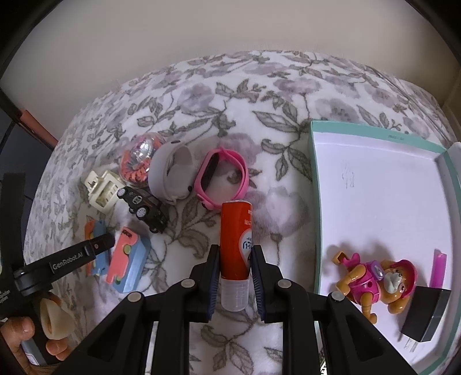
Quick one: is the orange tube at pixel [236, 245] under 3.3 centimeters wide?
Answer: Yes
